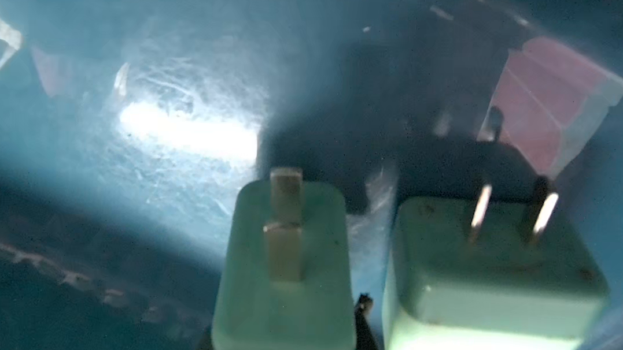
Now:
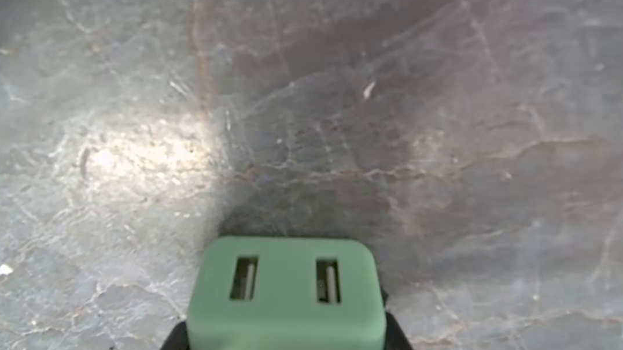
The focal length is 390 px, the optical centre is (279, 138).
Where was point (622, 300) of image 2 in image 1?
out of view
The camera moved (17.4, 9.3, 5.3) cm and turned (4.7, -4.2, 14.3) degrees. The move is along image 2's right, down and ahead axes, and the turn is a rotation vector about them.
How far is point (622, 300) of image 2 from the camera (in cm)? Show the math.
Match in image 1: out of view, so can't triangulate
Depth by eye ≈ 10.0 cm
